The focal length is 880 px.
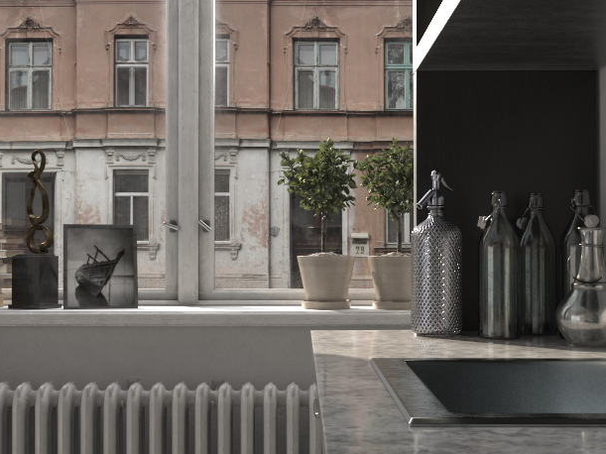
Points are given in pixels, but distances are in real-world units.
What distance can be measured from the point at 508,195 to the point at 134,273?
1.25 meters

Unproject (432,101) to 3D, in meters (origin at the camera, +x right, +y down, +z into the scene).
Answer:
(0.29, -0.28, 1.96)

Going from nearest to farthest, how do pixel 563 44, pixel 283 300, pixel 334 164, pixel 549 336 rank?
pixel 563 44
pixel 549 336
pixel 334 164
pixel 283 300

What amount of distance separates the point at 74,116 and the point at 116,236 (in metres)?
0.44

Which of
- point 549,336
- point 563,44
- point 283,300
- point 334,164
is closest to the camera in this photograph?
point 563,44

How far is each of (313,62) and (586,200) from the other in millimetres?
1306

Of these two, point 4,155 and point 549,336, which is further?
point 4,155

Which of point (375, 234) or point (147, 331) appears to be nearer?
point (147, 331)

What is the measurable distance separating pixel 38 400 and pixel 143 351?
1.10 ft

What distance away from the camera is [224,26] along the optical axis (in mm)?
2865

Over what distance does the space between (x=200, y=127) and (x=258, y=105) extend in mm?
200

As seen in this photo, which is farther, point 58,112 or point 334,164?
point 58,112

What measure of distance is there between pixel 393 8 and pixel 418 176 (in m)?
1.09

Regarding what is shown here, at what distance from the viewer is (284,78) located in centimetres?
286

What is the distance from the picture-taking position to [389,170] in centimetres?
273

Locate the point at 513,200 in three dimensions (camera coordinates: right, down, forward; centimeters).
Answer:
(47, -6, 195)

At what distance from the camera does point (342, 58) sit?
286cm

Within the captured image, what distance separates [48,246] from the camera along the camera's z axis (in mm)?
2672

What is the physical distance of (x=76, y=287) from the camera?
104 inches

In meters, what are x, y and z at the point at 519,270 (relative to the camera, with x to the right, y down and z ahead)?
(0.44, 0.09, 1.78)

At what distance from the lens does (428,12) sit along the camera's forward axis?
6.45ft

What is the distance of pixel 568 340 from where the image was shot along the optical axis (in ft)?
5.39

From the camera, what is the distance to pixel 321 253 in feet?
8.75
